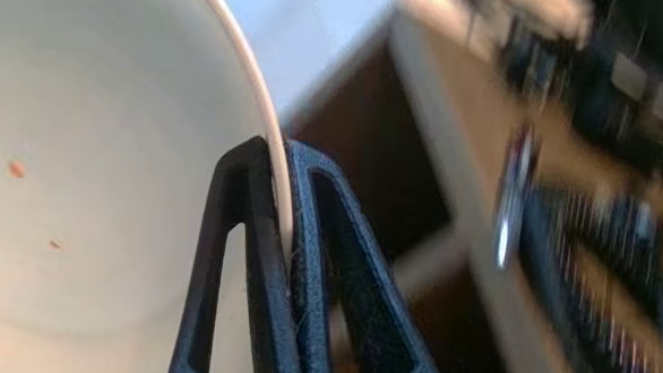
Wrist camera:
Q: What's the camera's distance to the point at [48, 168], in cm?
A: About 16.3 cm.
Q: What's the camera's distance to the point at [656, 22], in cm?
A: About 83.0 cm.
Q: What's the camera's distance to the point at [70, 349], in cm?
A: About 17.4 cm.
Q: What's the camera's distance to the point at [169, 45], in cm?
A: About 14.6 cm.
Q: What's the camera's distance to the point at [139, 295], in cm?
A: About 17.3 cm.
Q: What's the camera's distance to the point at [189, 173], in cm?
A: About 16.0 cm.
